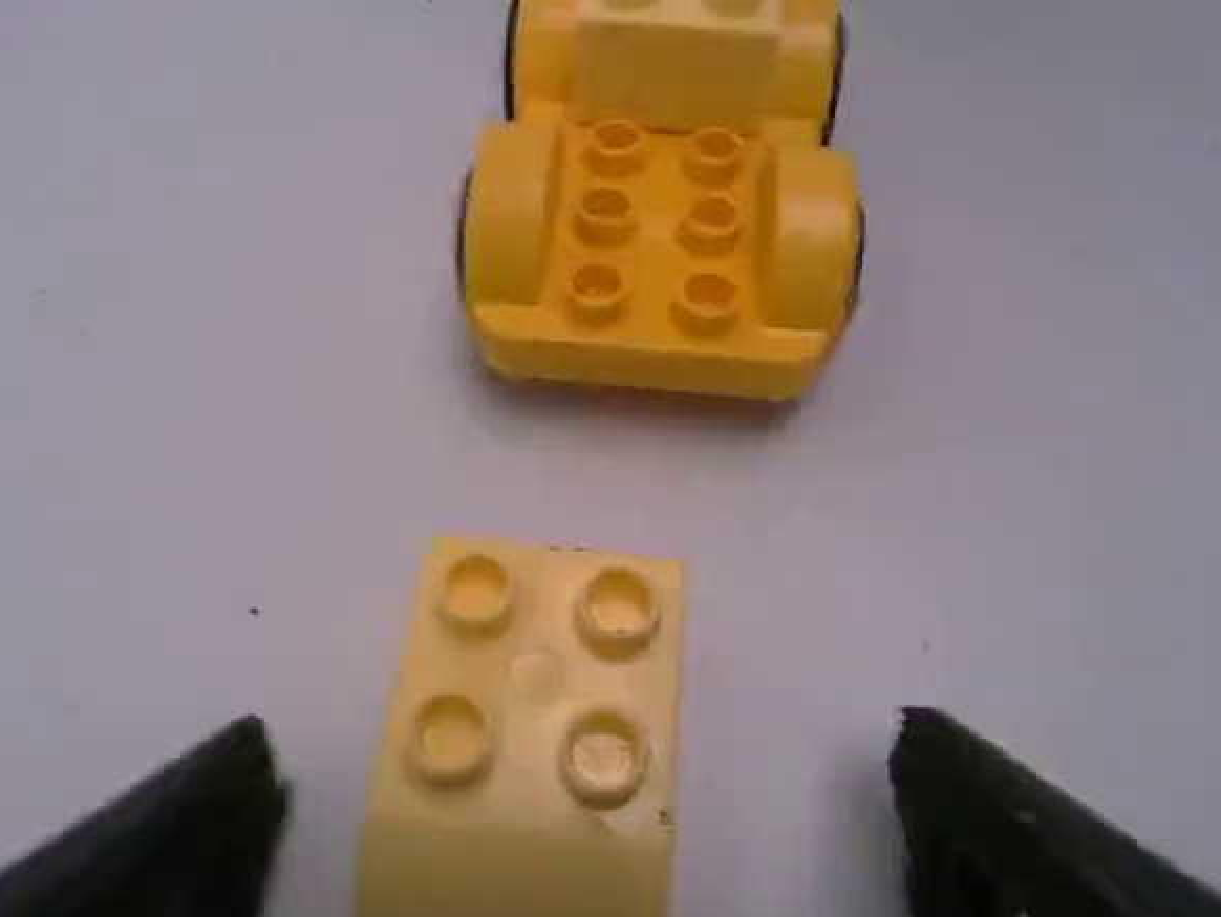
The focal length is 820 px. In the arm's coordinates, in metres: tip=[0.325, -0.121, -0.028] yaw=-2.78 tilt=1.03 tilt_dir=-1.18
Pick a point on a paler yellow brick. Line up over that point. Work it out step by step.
Paler yellow brick: at (682, 51)
Where the gripper would land: (588, 758)
Error right in the image ≈ 0.017 m
Error up in the image ≈ 0.102 m
Image right, in the arm's axes = (cos(yaw), sin(yaw)) = (cos(-2.78), sin(-2.78)) = (-0.935, -0.354)
Image up, in the arm's axes = (-sin(yaw), cos(yaw)) = (0.354, -0.935)
Move = error right × image right + error up × image up = 0.017 × (-0.935, -0.354) + 0.102 × (0.354, -0.935) = (0.020, -0.101) m
New position = tip + move = (0.325, -0.121) + (0.020, -0.101) = (0.345, -0.222) m
Distance to move = √(0.020² + (-0.101)²) = 0.103 m
Lined up already (within 0.02 m)? 0.103 ≥ 0.02, so no
